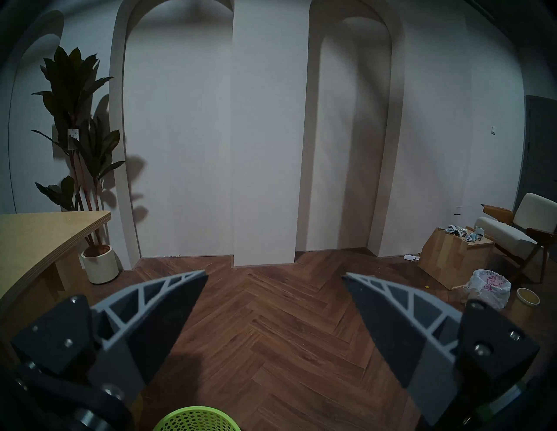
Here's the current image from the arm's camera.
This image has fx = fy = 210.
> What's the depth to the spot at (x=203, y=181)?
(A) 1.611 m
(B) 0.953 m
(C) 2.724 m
(A) 1.611 m
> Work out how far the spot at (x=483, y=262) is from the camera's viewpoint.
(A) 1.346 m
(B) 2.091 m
(A) 1.346 m
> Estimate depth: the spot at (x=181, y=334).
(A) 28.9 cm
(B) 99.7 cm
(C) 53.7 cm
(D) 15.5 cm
(B) 99.7 cm
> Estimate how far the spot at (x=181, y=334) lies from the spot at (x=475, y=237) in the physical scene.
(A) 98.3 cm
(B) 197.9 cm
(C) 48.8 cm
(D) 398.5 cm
(B) 197.9 cm
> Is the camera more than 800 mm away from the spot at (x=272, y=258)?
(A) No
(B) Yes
(B) Yes
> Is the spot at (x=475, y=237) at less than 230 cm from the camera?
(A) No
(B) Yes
(B) Yes
